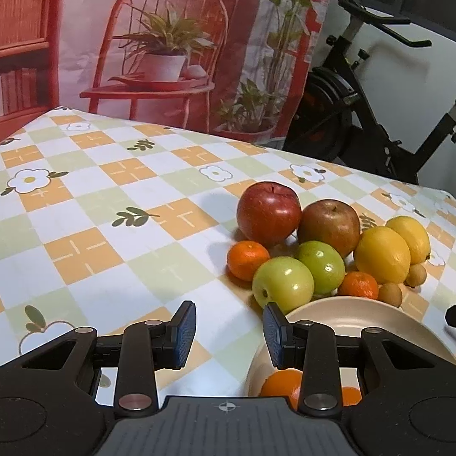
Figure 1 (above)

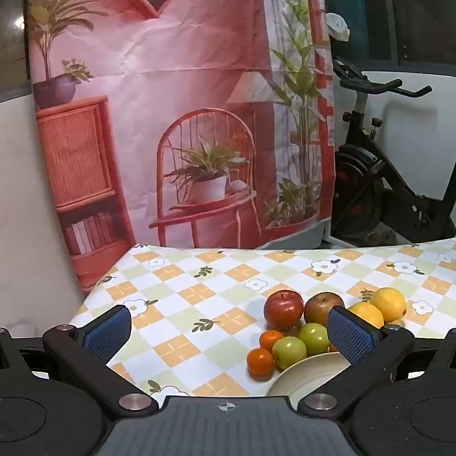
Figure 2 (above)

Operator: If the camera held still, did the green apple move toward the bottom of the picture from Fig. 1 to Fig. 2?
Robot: Yes.
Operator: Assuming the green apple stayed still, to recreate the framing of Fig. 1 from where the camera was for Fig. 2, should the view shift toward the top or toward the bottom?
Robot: Toward the bottom.
